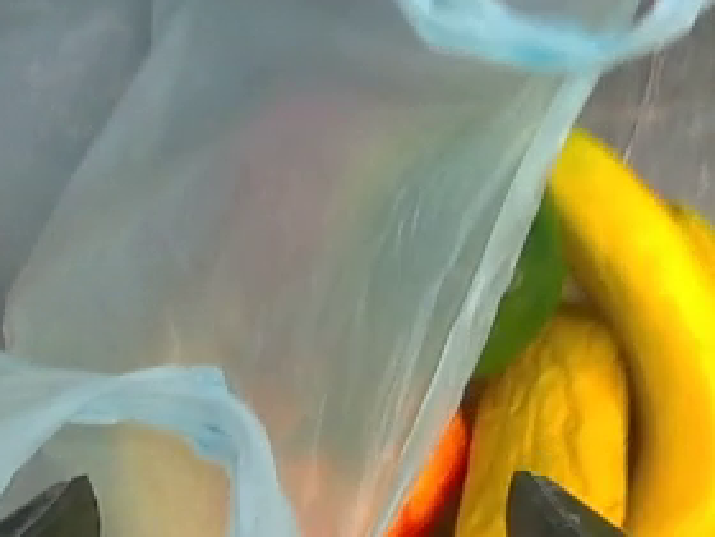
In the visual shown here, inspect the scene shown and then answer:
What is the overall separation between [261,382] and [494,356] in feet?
0.221

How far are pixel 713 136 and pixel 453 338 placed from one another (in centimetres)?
17.5

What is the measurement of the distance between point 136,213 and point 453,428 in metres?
0.121

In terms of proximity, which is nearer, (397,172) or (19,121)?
(397,172)

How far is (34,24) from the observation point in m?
0.408

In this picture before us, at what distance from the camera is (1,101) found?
40.4 centimetres

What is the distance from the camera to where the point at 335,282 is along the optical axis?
0.907ft

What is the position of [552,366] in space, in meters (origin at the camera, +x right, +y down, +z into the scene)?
(0.060, 0.031, 0.312)

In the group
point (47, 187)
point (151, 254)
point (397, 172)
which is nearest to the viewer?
point (397, 172)

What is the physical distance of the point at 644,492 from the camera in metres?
0.299

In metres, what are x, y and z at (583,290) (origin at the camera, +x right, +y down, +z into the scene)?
(0.070, 0.007, 0.318)

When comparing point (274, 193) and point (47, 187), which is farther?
point (47, 187)

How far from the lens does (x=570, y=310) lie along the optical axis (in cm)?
32.7

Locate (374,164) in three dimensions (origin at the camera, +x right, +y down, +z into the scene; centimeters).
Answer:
(0.4, -2.8, 28.5)

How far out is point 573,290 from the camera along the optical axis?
32.0 centimetres

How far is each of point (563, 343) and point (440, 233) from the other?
0.246 feet

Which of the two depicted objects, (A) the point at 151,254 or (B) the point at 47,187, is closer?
(A) the point at 151,254

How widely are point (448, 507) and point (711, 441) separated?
0.079 metres

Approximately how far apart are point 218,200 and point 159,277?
1.15 inches

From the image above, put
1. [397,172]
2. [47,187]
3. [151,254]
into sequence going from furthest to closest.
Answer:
[47,187], [151,254], [397,172]

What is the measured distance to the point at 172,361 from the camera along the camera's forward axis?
29.3 centimetres

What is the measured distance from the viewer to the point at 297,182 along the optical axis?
295 millimetres

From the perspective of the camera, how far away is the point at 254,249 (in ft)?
0.957
